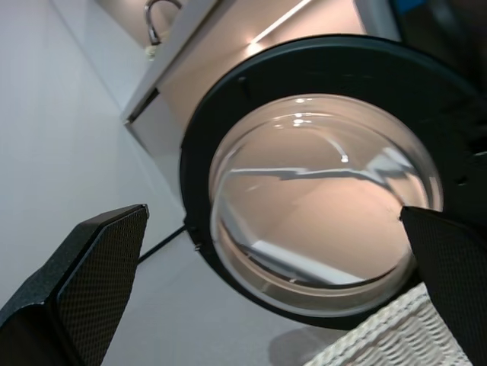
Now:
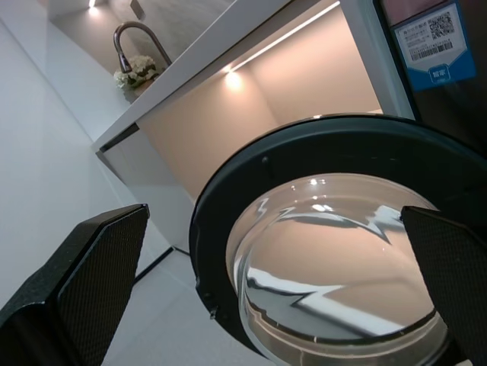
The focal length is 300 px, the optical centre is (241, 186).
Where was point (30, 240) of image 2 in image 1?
[61, 200]
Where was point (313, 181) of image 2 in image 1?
[288, 103]
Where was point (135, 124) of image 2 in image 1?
[155, 89]
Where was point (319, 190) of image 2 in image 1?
[294, 112]
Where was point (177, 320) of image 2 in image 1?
[186, 284]
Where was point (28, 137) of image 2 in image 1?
[64, 104]
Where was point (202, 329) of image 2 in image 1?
[207, 292]
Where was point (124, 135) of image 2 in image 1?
[147, 102]
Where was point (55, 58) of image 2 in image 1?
[93, 31]
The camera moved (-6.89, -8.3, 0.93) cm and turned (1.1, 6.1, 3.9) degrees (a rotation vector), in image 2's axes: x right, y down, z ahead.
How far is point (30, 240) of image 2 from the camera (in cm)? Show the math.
Match in image 1: (61, 200)
Lens distortion: small
With the camera's turn undone = (61, 200) rotated by (-1.1, -6.1, -3.9) degrees = (16, 221)
Disparity in y = 221 - 240 = -19 px
Pixels from centre = 221 - 186 = 35 px
Depth = (focal length · move down - pixels from centre · move ahead) / disparity = (300 · (-8.3) - 35 · 0.93) / (-19) = (-2490 - 32.55) / (-19) = -2522.55 / (-19) = 132.8 cm
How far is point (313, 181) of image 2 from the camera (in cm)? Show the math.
Match in image 1: (288, 103)
Lens distortion: small
With the camera's turn undone = (288, 103) rotated by (-1.1, -6.1, -3.9) degrees = (250, 108)
Disparity in y = 108 - 181 = -73 px
Pixels from centre = 108 - 186 = -78 px
Depth = (focal length · move down - pixels from centre · move ahead) / disparity = (300 · (-8.3) - (-78) · 0.93) / (-73) = (-2490 - (-72.54)) / (-73) = -2417.46 / (-73) = 33.1 cm
